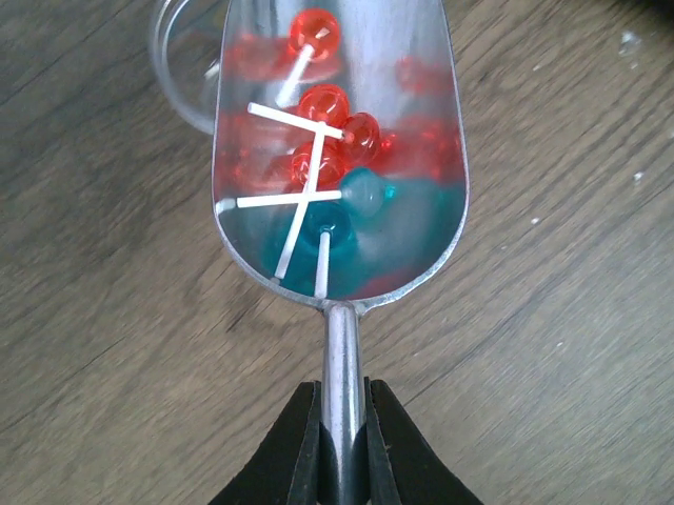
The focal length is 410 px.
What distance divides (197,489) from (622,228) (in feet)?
0.944

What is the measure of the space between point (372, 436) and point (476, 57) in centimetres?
24.4

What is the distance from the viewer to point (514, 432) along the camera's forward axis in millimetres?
233

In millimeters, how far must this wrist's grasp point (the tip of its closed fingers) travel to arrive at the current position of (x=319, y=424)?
22

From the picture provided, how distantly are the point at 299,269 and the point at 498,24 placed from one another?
23.6 centimetres

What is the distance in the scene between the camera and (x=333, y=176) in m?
0.109

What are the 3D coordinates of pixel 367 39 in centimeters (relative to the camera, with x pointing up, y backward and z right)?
(6.0, -11.3, 0.7)

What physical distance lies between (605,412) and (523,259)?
3.91 inches

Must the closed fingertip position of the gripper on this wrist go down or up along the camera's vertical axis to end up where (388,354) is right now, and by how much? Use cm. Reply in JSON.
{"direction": "down", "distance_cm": 2.1}

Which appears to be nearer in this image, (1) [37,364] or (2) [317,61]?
(2) [317,61]

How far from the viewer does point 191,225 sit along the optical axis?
0.237 meters

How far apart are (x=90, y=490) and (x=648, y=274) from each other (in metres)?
0.343

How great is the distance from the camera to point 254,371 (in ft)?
0.764

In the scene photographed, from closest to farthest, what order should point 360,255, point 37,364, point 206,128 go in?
point 360,255 → point 206,128 → point 37,364

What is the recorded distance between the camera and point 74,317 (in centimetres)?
23.3

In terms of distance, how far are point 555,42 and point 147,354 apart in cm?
30.3

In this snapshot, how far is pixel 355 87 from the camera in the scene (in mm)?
113

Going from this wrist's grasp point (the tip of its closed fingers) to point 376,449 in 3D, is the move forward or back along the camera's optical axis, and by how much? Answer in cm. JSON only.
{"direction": "back", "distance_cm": 3.1}

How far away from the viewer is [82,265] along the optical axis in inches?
9.25

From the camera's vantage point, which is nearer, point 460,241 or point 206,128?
point 206,128

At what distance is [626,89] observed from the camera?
9.69 inches

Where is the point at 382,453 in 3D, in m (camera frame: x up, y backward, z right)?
(-0.030, -0.062, 0.006)

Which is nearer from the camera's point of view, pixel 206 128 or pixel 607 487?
pixel 206 128

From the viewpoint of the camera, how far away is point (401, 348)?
0.771ft

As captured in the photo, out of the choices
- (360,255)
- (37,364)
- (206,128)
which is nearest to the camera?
(360,255)

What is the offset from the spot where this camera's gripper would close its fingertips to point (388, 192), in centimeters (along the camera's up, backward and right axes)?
(5.1, -1.1, 1.1)

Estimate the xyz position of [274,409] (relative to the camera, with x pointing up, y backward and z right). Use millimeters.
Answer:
(-87, -232, -38)
